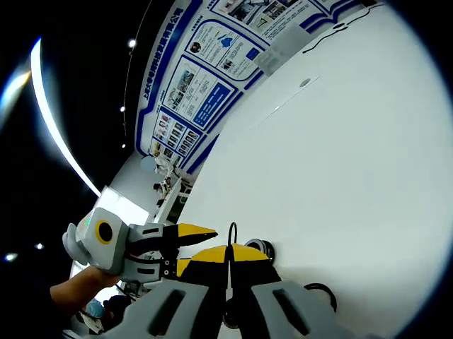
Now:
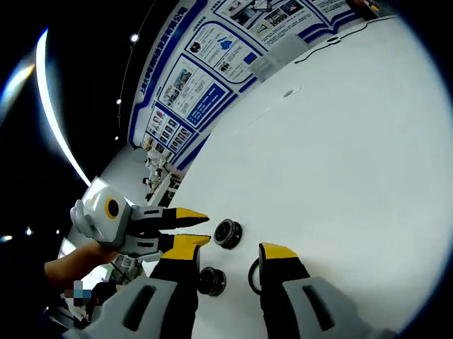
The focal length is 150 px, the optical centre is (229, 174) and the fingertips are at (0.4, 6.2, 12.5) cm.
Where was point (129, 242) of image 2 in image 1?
[128, 268]
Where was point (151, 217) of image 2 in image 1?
[151, 236]
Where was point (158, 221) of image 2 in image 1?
[158, 241]
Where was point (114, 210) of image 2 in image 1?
[106, 235]
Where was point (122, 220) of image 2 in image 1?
[119, 243]
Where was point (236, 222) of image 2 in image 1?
[266, 241]
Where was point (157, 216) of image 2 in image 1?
[157, 235]
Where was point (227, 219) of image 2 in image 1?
[254, 239]
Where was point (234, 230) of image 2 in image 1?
[265, 254]
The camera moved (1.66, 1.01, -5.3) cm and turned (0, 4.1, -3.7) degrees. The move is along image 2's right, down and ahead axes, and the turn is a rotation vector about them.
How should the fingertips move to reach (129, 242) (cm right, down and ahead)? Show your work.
Same point in image 1: (128, 268)
Lens distortion: too large to triangulate
Depth by eye ≈ 15.9 cm
Right of the camera ≈ -14.0 cm
Down from the camera ≈ 9.5 cm
From the fingertips = (right, down, depth) − fingertips = (-14.0, 9.5, 15.9) − (0.4, 6.2, 12.5) = (-14.4, 3.3, 3.4) cm
Between the fingers? no
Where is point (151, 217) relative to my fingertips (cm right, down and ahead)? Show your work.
Same point in image 1: (151, 236)
Lens distortion: too large to triangulate
Depth by eye ≈ 19.9 cm
Right of the camera ≈ -11.7 cm
Down from the camera ≈ 6.4 cm
From the fingertips = (right, down, depth) − fingertips = (-11.7, 6.4, 19.9) − (0.4, 6.2, 12.5) = (-12.1, 0.2, 7.4) cm
Between the fingers? no
